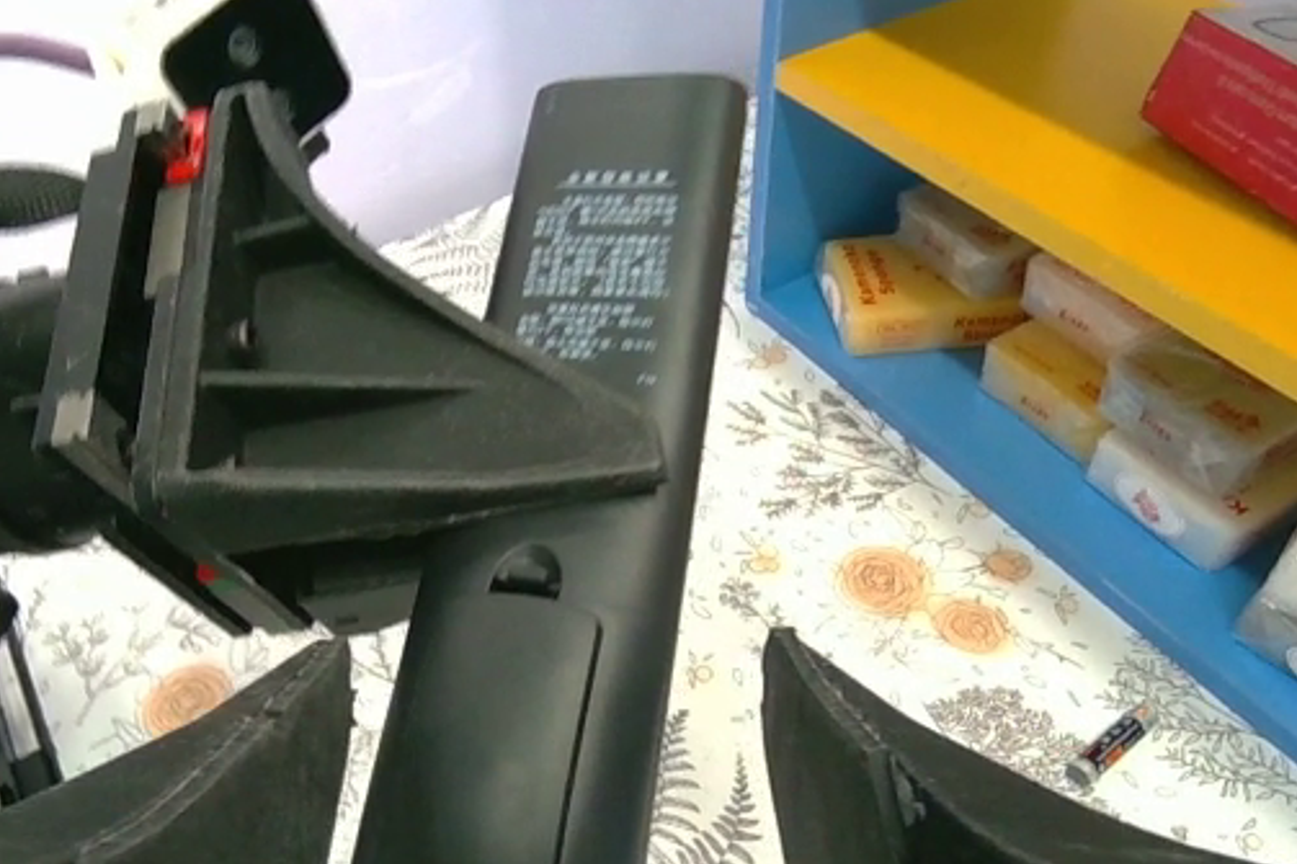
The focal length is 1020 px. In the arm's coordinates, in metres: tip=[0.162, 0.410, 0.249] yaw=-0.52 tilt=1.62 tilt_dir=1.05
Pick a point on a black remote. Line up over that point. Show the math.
Black remote: at (498, 860)
Going straight down, the gripper lands at: (561, 696)
Gap right in the image ≈ -0.010 m
Gap up in the image ≈ -0.022 m
Image right, in the arm's axes = (cos(yaw), sin(yaw)) = (cos(-0.52), sin(-0.52)) = (0.868, -0.497)
Image up, in the arm's axes = (-sin(yaw), cos(yaw)) = (0.497, 0.868)
Move = gap right * image right + gap up * image up = -0.010 * (0.868, -0.497) + (-0.022) * (0.497, 0.868) = (-0.020, -0.014) m
Target = tip + move = (0.162, 0.410) + (-0.020, -0.014) = (0.142, 0.396) m
Distance to move = sqrt((-0.020)^2 + (-0.014)^2) = 0.024 m
Lined up to begin with (within 0.02 m)? 0.024 >= 0.02, so no
